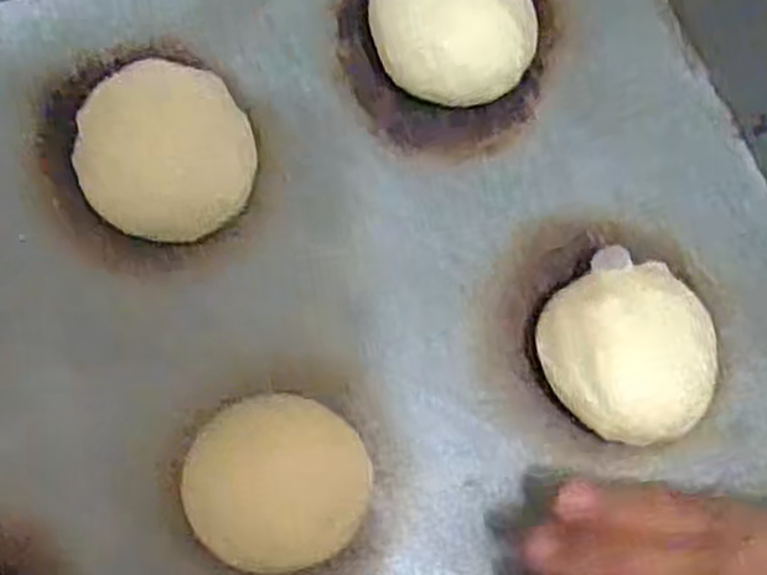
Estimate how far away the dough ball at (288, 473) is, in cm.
31.4
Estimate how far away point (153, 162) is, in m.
0.302
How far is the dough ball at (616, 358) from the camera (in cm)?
31.7
